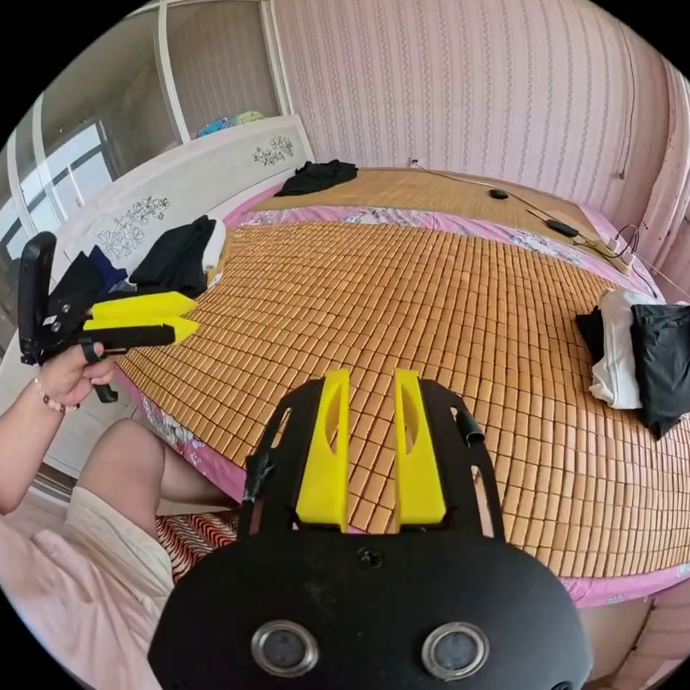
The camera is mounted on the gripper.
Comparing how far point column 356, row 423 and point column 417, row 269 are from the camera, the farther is point column 417, row 269.
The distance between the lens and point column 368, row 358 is 429mm.
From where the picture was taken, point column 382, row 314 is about 505mm away.
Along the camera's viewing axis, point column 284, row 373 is 444mm out.
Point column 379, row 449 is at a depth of 319mm.
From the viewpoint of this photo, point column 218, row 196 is 1163mm away.
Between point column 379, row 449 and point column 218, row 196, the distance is 1536mm.
